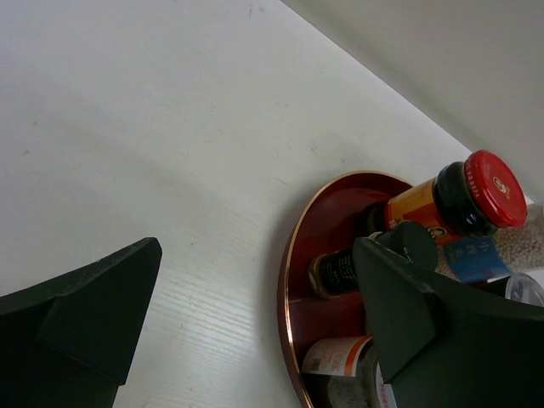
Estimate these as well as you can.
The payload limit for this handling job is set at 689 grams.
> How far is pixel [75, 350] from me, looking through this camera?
3.3 inches.
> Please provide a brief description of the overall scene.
A round, dark red tray holding several jars and containers rests on a pale surface beside a light-coloured wall. Two dark gripper fingers extend into the view from the lower part of the image, and much of the surface to the left is empty.
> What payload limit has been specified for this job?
689 grams
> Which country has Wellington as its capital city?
New Zealand
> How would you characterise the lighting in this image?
Rather dim and uneven
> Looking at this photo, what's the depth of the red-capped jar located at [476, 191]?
9.6 inches.
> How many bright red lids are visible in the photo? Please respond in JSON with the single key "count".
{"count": 1}
